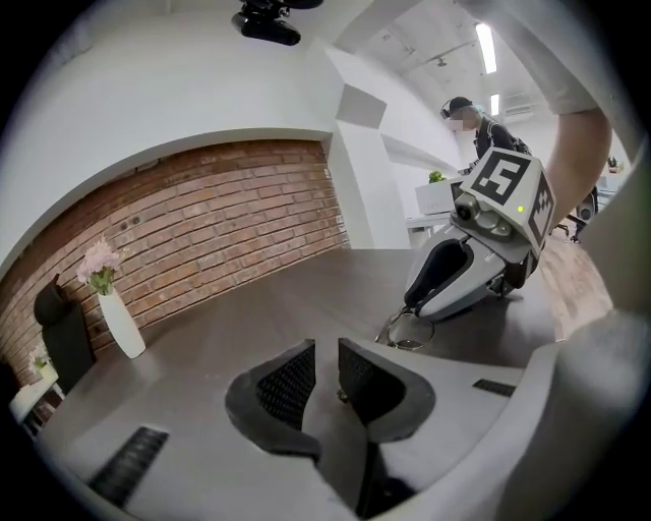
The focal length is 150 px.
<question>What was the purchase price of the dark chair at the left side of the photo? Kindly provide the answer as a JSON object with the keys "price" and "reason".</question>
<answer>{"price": null, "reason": "The purchase price cannot be determined from the photo."}</answer>
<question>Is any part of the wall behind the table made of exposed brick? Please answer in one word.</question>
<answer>Yes</answer>
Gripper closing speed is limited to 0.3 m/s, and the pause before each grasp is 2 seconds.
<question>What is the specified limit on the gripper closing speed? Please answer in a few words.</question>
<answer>0.3 m/s</answer>
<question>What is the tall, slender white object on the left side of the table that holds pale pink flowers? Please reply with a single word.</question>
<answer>Vase</answer>
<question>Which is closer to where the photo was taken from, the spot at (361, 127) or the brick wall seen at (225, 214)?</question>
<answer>brick wall seen at (225, 214)</answer>
